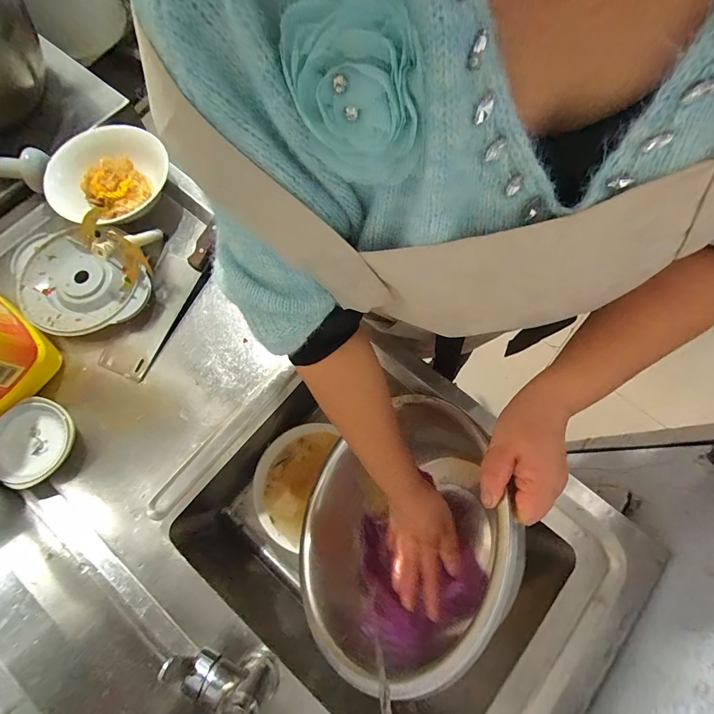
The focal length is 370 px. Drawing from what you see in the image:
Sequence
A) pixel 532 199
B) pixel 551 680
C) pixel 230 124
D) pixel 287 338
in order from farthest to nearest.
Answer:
pixel 551 680, pixel 287 338, pixel 532 199, pixel 230 124

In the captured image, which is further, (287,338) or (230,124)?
(287,338)

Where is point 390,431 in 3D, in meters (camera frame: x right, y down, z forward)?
(0.035, 0.076, 0.380)

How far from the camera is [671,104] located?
158 millimetres

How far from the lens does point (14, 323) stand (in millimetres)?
452

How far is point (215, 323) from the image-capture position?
1.732 feet

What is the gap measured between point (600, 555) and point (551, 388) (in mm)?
276

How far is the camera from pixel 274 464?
0.594m

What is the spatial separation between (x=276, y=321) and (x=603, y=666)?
0.507 meters

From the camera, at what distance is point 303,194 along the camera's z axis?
0.643 ft

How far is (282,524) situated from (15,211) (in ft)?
2.000

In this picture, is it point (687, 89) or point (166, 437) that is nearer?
point (687, 89)

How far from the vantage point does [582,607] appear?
1.401ft

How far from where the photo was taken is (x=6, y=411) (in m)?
0.457

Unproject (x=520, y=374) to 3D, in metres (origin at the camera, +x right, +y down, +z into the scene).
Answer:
(0.262, 0.029, 0.596)

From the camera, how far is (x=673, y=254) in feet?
0.725

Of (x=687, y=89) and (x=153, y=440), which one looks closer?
(x=687, y=89)

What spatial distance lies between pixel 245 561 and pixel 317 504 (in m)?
0.221

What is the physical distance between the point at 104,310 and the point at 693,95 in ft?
1.989

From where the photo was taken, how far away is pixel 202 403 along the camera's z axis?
49.5 centimetres

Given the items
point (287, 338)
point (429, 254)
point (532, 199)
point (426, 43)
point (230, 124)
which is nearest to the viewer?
point (426, 43)

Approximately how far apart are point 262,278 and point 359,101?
0.138 metres

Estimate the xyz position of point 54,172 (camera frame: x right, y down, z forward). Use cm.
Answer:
(-43.2, -26.3, 53.1)
